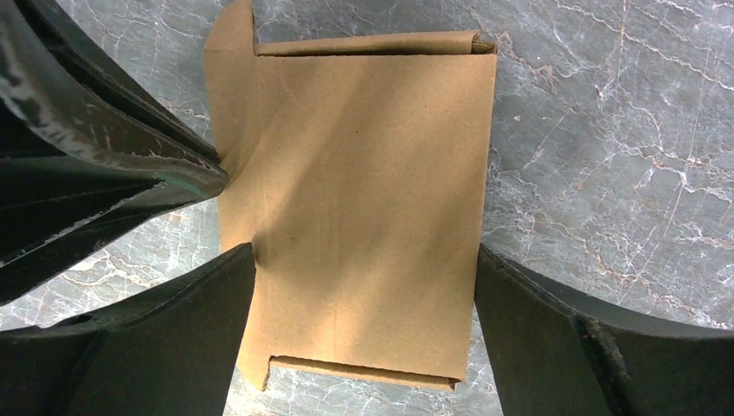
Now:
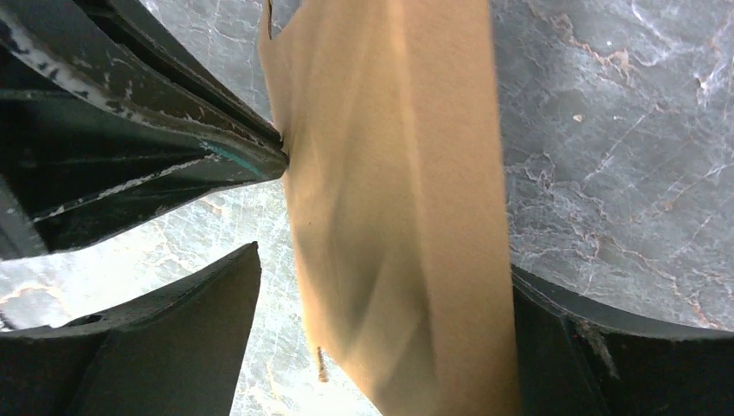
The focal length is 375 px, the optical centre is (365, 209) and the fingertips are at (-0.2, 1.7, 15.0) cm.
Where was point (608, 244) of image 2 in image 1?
[541, 219]
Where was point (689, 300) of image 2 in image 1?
[594, 255]
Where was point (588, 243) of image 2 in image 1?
[526, 219]
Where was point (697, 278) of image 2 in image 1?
[598, 238]
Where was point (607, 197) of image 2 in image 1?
[539, 181]
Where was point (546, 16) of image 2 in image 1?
[492, 33]
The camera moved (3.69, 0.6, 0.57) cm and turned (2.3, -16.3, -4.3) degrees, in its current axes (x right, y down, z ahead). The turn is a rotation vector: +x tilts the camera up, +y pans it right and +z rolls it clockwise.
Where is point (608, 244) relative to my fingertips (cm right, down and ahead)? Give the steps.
In image 1: (541, 219)
Lens distortion: small
With the camera's turn undone = (541, 219) rotated by (-2.3, 16.3, 4.3) degrees = (695, 258)
Disparity in x = 695 - 608 = 87 px
Pixels from centre = 695 - 365 = 330 px
Depth = (focal length * move right - pixels from centre * move ahead) / disparity = (375 * 3.69 - 330 * 0.57) / 87 = (1383.75 - 188.1) / 87 = 1195.65 / 87 = 13.7 cm
Right of the camera = (x - centre x) * depth / focal length = (608 - 365) * 13.7 / 375 = 8.9 cm
Down from the camera = (y - centre y) * depth / focal length = (244 - 209) * 13.7 / 375 = 1.3 cm
From the fingertips = (right, down, depth) - fingertips = (8.9, 1.3, 13.7) - (-0.2, 1.7, 15.0) = (9.1, -0.4, -1.3) cm
Is that point where the fingertips would close? no
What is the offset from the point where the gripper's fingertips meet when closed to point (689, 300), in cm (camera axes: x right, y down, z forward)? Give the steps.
In image 1: (594, 255)
Lens distortion: small
With the camera's turn undone = (594, 255) rotated by (-2.3, 16.3, 4.3) degrees = (774, 311)
Disparity in x = 774 - 689 = 85 px
Pixels from centre = 774 - 365 = 409 px
Depth = (focal length * move right - pixels from centre * move ahead) / disparity = (375 * 3.69 - 409 * 0.57) / 85 = (1383.75 - 233.13) / 85 = 1150.62 / 85 = 13.5 cm
Right of the camera = (x - centre x) * depth / focal length = (689 - 365) * 13.5 / 375 = 11.7 cm
Down from the camera = (y - centre y) * depth / focal length = (300 - 209) * 13.5 / 375 = 3.3 cm
From the fingertips = (right, down, depth) - fingertips = (11.7, 3.3, 13.5) - (-0.2, 1.7, 15.0) = (11.9, 1.6, -1.5) cm
Is that point where the fingertips would close? no
